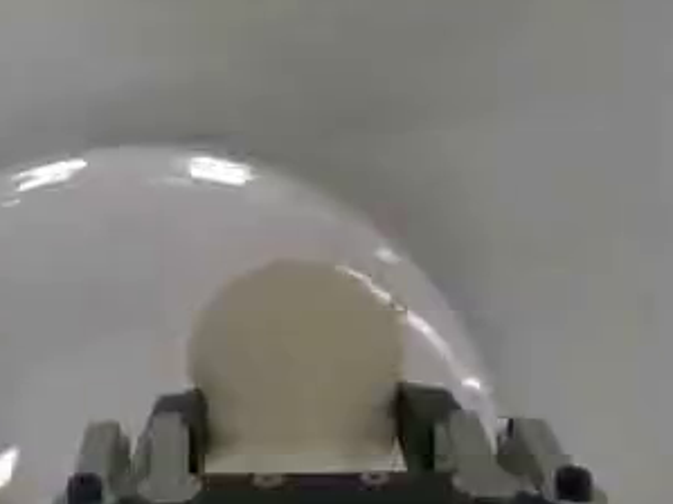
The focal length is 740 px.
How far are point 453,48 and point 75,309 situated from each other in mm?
208

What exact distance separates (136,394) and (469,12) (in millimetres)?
231

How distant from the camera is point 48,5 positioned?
303 millimetres

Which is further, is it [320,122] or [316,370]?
[320,122]

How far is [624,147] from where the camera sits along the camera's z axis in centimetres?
36.8

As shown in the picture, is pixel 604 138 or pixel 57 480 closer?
pixel 57 480

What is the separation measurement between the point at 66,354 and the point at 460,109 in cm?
20.8

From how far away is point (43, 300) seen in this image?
0.953ft

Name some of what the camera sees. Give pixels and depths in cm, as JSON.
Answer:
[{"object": "bun", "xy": [293, 354], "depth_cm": 19.6}]

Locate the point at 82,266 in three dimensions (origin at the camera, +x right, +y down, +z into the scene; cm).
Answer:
(-10.4, 0.6, 29.2)

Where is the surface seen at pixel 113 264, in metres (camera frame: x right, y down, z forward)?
(-0.092, 0.005, 0.296)

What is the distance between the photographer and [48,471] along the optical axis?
0.296 meters

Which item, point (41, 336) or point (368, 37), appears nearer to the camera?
point (41, 336)

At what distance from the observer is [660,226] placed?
14.65 inches

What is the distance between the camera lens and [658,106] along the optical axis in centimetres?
37.3

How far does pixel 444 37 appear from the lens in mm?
346

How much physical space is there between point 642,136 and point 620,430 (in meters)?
0.143

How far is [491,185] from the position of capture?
35.1 centimetres
